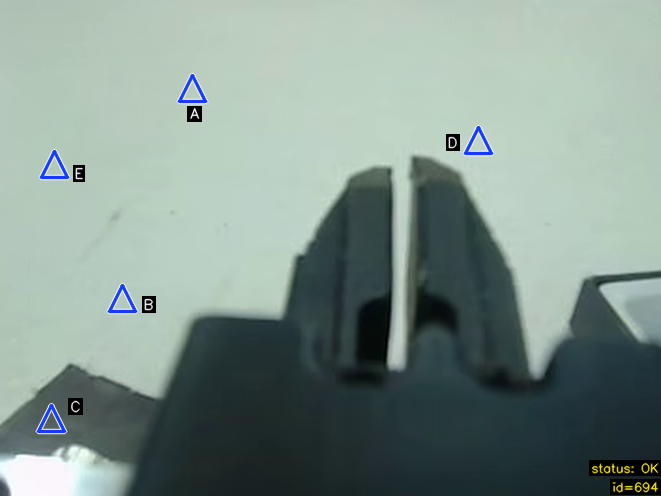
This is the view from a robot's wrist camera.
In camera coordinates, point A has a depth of 33 cm.
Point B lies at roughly 19 cm from the camera.
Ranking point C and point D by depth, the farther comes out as point D.
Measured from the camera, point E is 26 cm away.
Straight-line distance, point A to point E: 10 cm.
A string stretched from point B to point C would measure 7 cm.
